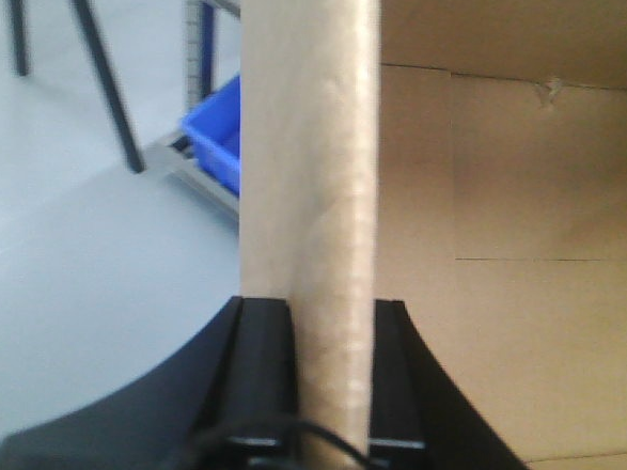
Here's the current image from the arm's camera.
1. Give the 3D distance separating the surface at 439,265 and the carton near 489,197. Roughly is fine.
approx. 6 cm
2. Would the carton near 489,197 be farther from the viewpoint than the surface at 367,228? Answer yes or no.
yes
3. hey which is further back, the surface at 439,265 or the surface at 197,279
the surface at 197,279
